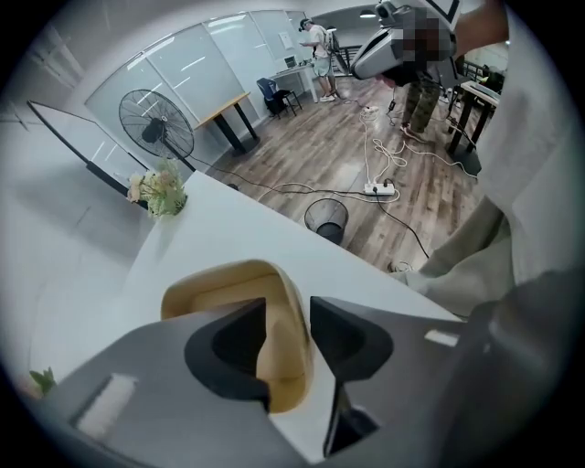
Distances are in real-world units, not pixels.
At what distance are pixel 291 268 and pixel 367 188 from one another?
42.41 inches

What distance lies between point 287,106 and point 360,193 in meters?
2.937

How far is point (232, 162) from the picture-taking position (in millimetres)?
1983

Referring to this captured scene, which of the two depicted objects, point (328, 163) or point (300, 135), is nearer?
point (328, 163)

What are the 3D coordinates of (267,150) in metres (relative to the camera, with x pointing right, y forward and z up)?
(-0.290, 1.760, 1.127)

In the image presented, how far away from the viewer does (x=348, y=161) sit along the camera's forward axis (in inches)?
46.20

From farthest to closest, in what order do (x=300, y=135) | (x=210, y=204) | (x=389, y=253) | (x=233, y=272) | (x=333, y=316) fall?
(x=300, y=135) > (x=389, y=253) > (x=210, y=204) > (x=233, y=272) > (x=333, y=316)

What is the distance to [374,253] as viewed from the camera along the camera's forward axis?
78.8cm

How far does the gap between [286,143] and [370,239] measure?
1.612m

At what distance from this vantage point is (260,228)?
18.5 cm

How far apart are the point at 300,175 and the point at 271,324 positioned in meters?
1.340

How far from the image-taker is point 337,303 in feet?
0.259

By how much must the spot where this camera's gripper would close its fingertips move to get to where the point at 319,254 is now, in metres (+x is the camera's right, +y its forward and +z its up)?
(0.025, 0.032, 0.028)

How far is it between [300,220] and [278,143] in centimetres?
137.1

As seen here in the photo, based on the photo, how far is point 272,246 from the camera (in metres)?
0.165

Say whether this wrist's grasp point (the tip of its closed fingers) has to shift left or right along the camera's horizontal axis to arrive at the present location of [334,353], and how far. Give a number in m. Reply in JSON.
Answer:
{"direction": "right", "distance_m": 0.020}

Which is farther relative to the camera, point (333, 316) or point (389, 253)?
point (389, 253)

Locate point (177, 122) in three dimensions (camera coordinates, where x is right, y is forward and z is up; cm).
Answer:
(-97.8, 82.9, 95.7)

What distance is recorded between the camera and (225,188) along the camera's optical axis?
0.265 metres

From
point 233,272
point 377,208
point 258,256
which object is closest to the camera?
point 233,272

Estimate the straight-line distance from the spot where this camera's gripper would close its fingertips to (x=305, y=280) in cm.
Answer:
2.7

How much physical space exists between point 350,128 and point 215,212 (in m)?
1.942

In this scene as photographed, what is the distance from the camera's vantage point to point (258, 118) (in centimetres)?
245.2

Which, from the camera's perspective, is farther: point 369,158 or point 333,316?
point 369,158

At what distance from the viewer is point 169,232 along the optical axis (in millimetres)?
283

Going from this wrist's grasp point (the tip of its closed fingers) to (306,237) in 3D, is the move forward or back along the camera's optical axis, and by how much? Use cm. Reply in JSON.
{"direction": "forward", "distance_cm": 4.6}

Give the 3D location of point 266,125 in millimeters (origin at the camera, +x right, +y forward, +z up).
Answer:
(-419, 2275, 2039)
